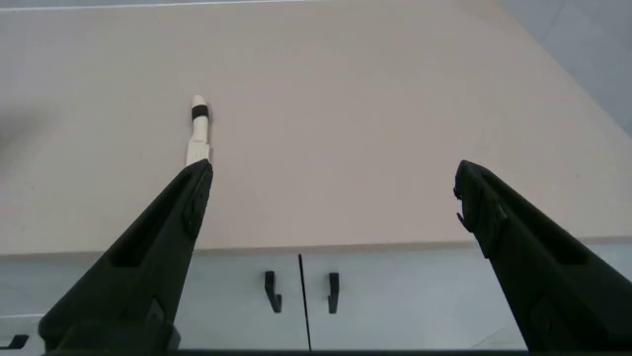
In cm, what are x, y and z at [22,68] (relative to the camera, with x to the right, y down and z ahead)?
(-47.2, -17.4, 51.9)

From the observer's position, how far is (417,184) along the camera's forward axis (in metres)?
0.368

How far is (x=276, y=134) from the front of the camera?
0.422 meters

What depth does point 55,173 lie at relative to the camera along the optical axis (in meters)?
0.390

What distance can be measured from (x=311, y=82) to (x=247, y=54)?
5.10 inches

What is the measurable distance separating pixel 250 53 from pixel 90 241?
0.360 m

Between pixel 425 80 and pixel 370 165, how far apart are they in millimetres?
192

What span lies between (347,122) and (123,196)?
286 mm

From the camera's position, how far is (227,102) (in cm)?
46.4

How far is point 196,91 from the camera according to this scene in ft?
1.571

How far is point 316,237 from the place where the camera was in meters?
0.334

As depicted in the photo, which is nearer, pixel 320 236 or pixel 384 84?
pixel 320 236

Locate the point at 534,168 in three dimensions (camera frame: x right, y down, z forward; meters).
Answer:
(0.255, -0.010, 0.374)

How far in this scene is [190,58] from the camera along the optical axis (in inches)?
20.80

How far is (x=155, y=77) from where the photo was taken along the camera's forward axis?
0.500m

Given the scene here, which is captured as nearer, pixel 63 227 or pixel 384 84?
pixel 63 227

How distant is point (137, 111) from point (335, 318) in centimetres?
42.3

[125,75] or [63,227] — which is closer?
[63,227]

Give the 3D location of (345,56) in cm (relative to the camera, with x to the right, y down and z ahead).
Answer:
(4.9, -19.7, 53.0)

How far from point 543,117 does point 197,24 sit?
0.580m

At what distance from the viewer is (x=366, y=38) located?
56.3 cm
